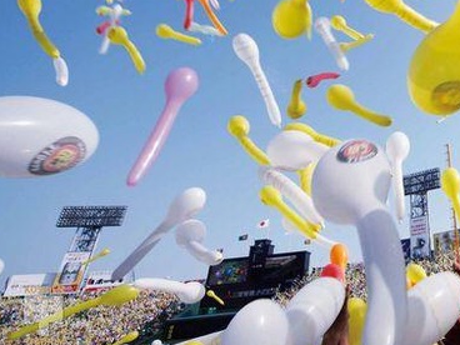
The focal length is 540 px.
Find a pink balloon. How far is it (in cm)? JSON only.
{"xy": [166, 119], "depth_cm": 379.2}
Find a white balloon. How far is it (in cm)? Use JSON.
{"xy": [255, 69], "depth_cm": 447.8}
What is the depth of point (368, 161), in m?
2.700
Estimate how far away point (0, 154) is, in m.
2.885
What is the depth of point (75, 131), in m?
3.161
